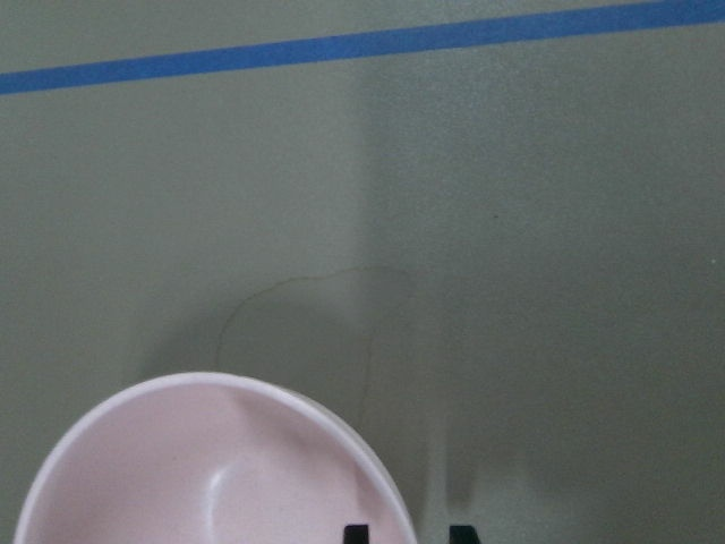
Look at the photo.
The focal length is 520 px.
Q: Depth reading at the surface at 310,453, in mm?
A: About 191 mm
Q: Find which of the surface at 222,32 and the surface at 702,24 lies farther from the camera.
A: The surface at 222,32
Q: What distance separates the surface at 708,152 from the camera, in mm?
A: About 179 mm
